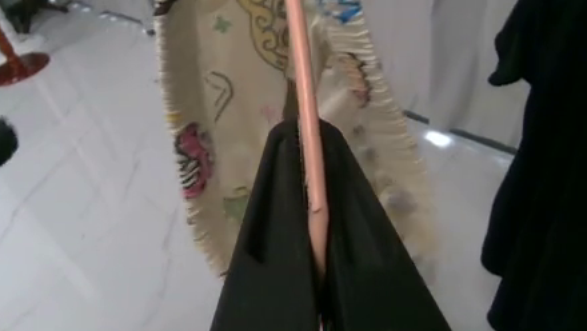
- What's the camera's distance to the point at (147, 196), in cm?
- About 166.3 cm
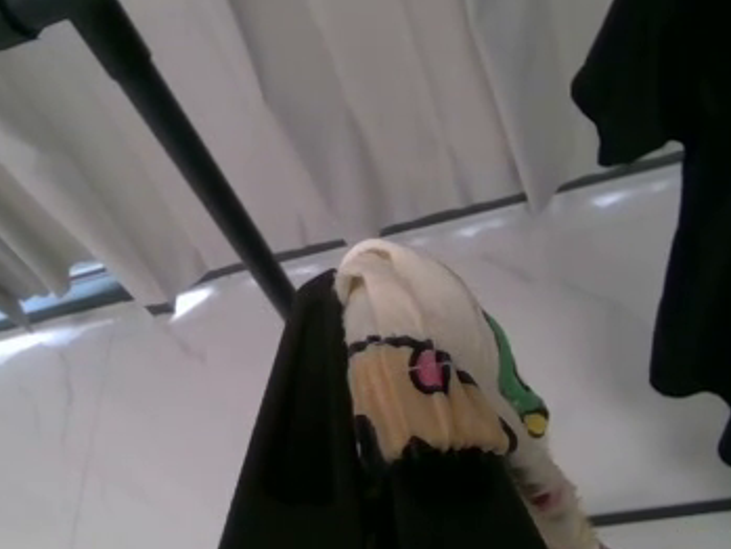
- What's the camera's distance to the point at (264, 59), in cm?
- About 124.8 cm
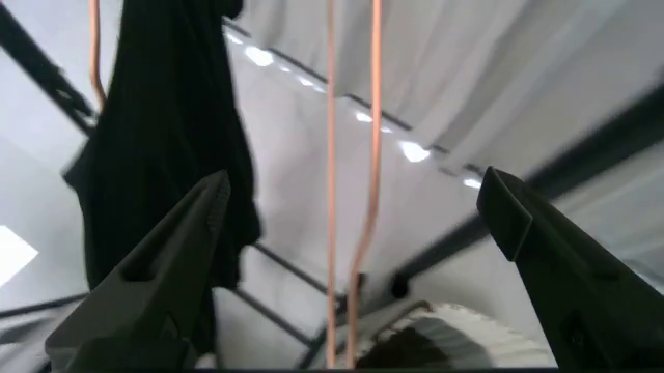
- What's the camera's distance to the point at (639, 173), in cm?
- About 95.6 cm
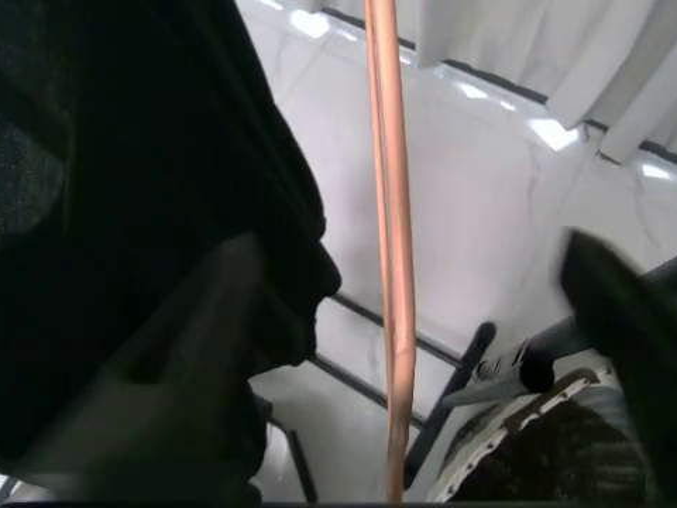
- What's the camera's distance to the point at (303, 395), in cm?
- About 104.3 cm
